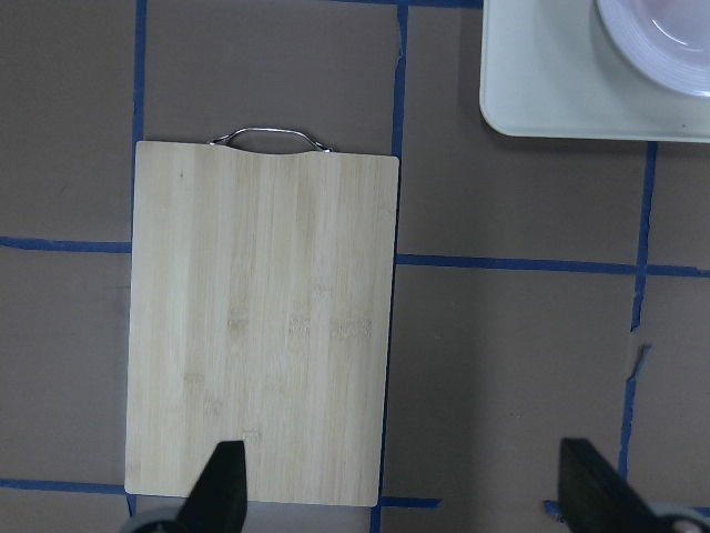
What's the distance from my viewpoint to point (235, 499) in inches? Roughly 5.3 inches.
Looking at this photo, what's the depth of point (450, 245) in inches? Roughly 19.3 inches.
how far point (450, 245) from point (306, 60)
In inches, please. Roughly 8.7 inches.
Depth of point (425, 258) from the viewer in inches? Roughly 19.3 inches.
